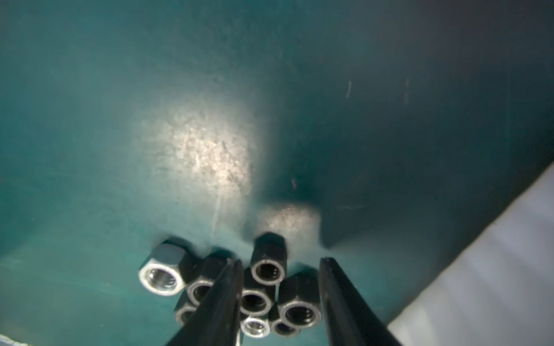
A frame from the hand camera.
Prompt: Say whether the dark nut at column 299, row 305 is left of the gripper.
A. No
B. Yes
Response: A

